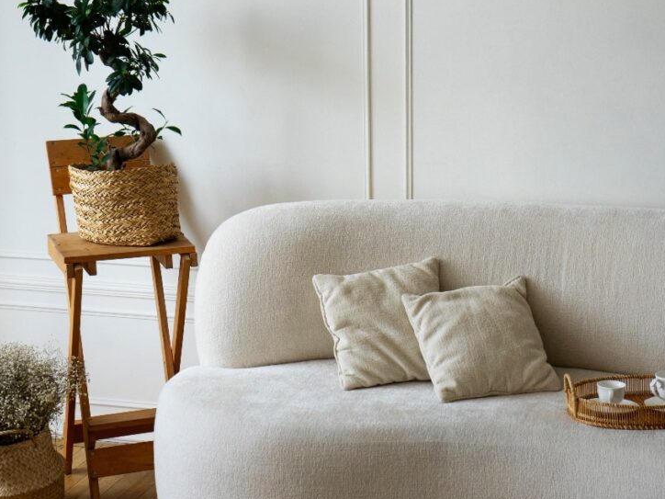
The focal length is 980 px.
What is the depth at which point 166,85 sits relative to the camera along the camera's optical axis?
3.32 metres

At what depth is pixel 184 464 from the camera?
2.47 metres

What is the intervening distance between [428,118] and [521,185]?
36 centimetres

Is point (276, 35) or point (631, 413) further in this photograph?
point (276, 35)

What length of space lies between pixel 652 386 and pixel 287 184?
1.40 m

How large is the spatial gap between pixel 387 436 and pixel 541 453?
1.19 feet

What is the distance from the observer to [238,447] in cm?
239

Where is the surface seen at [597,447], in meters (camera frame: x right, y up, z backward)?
(0.60, -0.45, -2.22)

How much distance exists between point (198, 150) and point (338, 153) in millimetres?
486

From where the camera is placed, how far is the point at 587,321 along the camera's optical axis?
2722 mm

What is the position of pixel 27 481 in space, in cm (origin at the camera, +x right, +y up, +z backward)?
(-85, -64, -276)

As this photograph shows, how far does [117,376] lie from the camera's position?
3.54 metres

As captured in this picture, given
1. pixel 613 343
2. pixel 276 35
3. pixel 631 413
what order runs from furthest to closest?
pixel 276 35, pixel 613 343, pixel 631 413

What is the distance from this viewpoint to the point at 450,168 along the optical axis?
3.11 metres

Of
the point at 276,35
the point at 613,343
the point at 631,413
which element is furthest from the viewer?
the point at 276,35

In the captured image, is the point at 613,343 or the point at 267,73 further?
the point at 267,73

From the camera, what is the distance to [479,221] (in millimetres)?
2835

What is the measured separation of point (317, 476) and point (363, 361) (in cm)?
40

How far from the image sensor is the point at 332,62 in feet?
10.4

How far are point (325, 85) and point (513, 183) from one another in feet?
2.24

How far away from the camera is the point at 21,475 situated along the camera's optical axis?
276 cm

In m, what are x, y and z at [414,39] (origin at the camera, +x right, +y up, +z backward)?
(0.26, 0.66, -3.06)

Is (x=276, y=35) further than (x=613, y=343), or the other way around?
(x=276, y=35)
